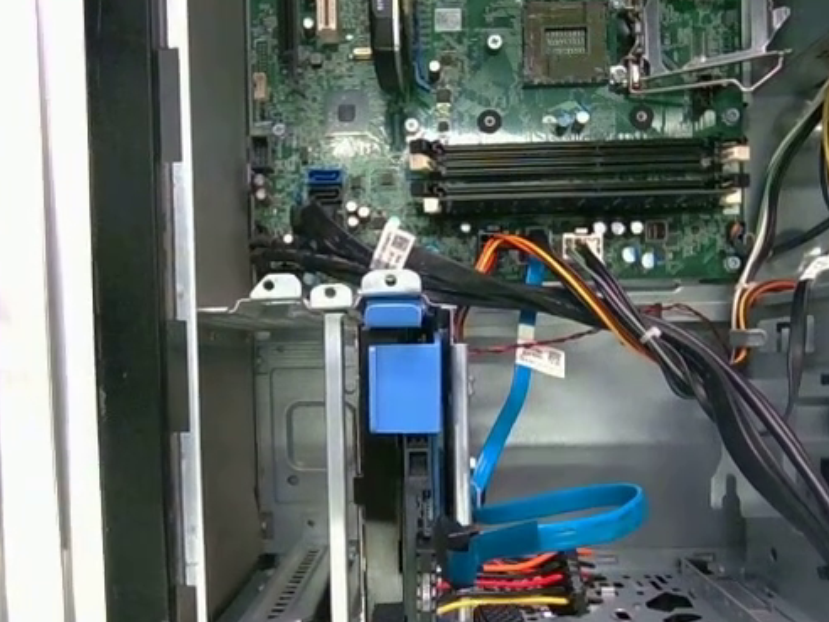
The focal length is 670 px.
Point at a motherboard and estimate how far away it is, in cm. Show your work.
Pixel: (454, 103)
Opposite edges: (253, 123), (743, 123)
Size in pixels = 743 - 253 = 490 px
Actual size ≈ 24.4 cm
Depth = focal length × actual size / size in pixels = 670 × 24.4 / 490 = 33.4 cm
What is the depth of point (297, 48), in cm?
33.4
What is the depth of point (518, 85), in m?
0.332
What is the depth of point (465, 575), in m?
0.157
